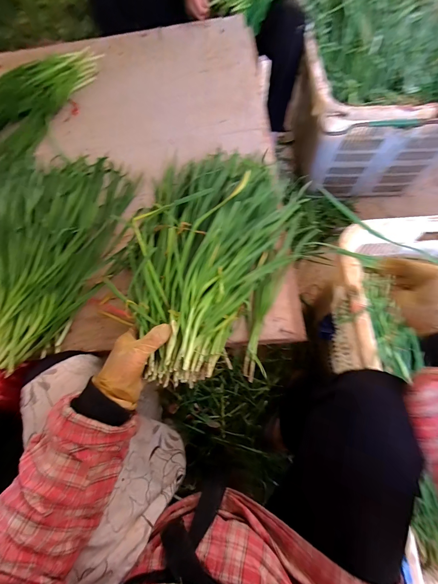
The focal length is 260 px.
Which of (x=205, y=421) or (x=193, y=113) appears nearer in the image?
(x=193, y=113)

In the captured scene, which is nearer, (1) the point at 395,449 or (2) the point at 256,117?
(1) the point at 395,449

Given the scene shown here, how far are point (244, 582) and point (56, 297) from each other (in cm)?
45.1

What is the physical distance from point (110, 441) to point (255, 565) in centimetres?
21.9

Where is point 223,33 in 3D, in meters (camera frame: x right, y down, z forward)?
(0.012, -0.690, 0.688)

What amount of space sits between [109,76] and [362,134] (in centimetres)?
67.5

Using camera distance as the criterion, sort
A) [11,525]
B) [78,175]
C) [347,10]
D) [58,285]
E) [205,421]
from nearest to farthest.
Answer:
[11,525] → [58,285] → [78,175] → [205,421] → [347,10]

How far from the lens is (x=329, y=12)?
77.4 cm

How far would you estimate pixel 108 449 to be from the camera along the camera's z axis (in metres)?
0.295

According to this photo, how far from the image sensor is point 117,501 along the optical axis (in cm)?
34.8

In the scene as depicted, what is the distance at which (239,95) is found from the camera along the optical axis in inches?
23.99

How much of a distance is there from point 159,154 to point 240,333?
419 mm

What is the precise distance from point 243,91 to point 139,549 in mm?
872

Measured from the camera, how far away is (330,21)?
770 millimetres

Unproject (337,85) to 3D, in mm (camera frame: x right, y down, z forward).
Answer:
(352, -614, 766)

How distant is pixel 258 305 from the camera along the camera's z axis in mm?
417

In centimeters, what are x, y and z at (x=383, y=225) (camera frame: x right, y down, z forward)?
(32.6, -13.1, 51.0)

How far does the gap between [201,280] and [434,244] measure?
1.787 feet

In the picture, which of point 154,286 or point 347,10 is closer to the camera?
point 154,286

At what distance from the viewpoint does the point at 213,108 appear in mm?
601

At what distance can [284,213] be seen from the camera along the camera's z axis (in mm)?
481

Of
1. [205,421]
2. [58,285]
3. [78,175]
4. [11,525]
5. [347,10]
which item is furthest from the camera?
[347,10]

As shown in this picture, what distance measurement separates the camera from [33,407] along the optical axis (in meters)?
0.347
